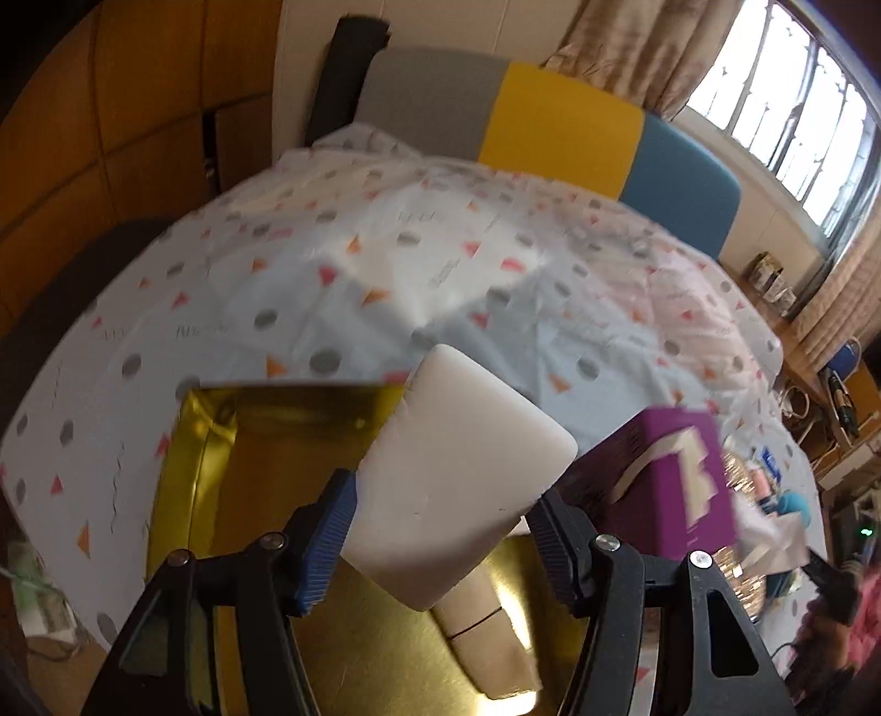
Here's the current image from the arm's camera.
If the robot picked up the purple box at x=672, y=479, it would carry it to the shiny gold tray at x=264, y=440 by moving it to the left in the frame.
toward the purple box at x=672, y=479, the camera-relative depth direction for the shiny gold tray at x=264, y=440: closer
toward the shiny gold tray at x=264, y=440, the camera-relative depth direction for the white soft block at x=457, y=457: farther
